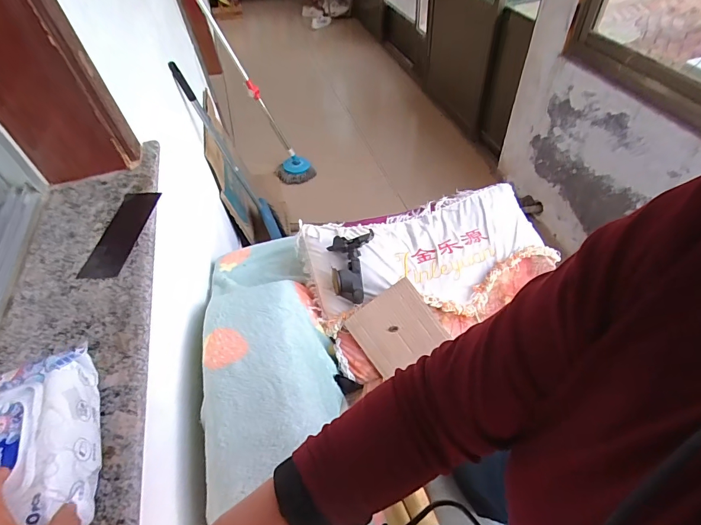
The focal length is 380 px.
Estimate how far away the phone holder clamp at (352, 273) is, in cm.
80.4
